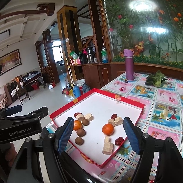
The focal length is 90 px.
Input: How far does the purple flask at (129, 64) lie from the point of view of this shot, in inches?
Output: Estimated at 21.3 inches.
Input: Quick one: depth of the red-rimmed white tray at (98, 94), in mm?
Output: I'd say 440 millimetres.
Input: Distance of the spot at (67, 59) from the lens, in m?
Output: Depth: 2.018 metres.
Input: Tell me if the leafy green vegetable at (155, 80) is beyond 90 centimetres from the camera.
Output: no
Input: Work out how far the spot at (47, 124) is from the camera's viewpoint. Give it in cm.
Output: 139.4 centimetres.
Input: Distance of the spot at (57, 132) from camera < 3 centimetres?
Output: no
